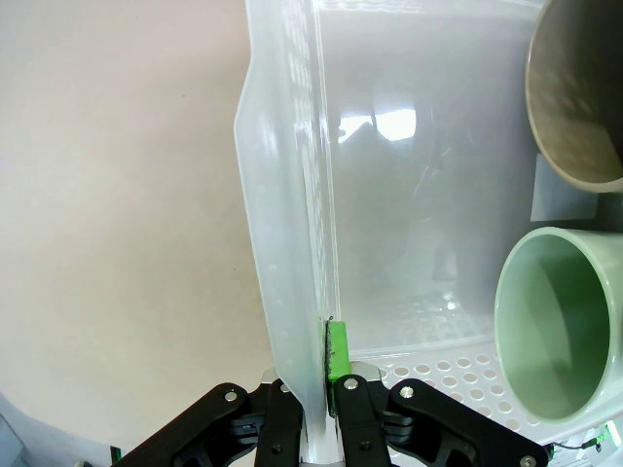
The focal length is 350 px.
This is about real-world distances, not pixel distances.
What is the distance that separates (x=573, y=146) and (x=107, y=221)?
27.9cm

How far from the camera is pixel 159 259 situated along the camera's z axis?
195 millimetres

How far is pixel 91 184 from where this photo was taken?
18.0 cm

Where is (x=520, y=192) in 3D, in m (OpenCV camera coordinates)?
(0.129, -0.029, 0.191)

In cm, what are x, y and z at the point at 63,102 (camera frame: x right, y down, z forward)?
(-14.6, -8.0, 16.1)

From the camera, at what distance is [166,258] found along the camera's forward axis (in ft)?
0.638

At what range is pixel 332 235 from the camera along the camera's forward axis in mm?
195

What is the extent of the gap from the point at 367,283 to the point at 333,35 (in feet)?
0.464

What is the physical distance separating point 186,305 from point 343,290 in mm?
97

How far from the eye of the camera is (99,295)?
0.696ft

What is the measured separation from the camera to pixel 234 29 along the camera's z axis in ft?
0.469

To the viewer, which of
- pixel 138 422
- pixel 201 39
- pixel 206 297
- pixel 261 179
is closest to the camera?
pixel 261 179

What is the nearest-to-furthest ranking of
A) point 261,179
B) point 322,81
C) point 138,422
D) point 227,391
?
point 261,179, point 227,391, point 322,81, point 138,422

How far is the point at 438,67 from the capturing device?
0.165 m

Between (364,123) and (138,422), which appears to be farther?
(138,422)

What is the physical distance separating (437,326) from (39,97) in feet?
0.952

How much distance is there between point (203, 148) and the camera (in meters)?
0.167

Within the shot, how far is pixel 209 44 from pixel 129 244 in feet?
0.405

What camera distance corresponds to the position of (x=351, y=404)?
0.305ft

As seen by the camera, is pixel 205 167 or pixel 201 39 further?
pixel 205 167

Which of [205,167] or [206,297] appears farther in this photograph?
[206,297]

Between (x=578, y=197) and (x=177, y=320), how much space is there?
0.910 ft

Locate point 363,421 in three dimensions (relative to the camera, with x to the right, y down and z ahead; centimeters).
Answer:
(1.4, 4.9, 8.5)
